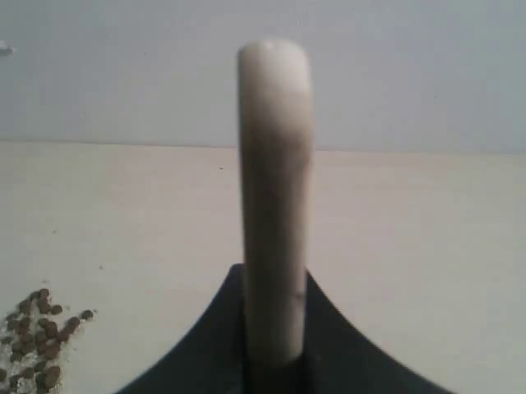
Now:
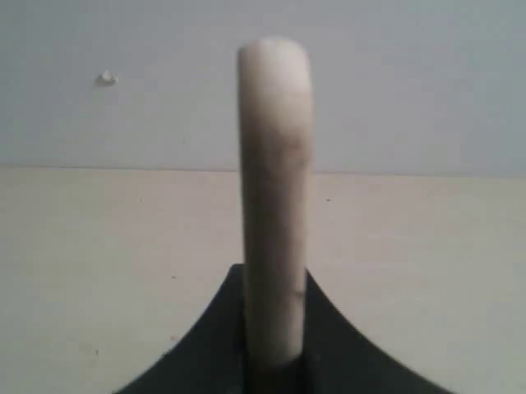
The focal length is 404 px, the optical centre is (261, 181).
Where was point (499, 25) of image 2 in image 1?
[365, 11]
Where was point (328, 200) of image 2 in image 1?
[222, 170]
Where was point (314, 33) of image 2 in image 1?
[205, 11]
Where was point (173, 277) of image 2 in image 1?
[55, 233]
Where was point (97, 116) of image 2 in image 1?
out of view
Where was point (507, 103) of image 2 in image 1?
[378, 83]
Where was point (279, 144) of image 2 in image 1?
moved
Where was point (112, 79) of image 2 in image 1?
[8, 48]
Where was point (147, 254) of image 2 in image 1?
[32, 214]
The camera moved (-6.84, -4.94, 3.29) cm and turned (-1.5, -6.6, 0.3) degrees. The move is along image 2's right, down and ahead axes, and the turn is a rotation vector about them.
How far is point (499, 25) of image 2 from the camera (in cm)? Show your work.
In image 1: (365, 11)
Lens distortion: small
Corrected for the turn = (365, 11) rotated by (1.5, 6.6, -0.3) degrees = (417, -9)
Shift in x = 417 - 499 = -82 px
Pixels from centre = 417 - 261 = 156 px
Depth = (focal length × move right - pixels from centre × move ahead) / shift = (404 × (-6.84) - 156 × 3.29) / (-82) = (-2763.36 - 513.24) / (-82) = -3276.6 / (-82) = 40.0 cm
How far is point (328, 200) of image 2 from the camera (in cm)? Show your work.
In image 1: (222, 170)
Lens distortion: small
Corrected for the turn = (222, 170) rotated by (1.5, 6.6, -0.3) degrees = (269, 160)
Shift in x = 269 - 328 = -59 px
Pixels from centre = 269 - 261 = 8 px
Depth = (focal length × move right - pixels from centre × move ahead) / shift = (404 × (-6.84) - 8 × 3.29) / (-59) = (-2763.36 - 26.32) / (-59) = -2789.68 / (-59) = 47.3 cm
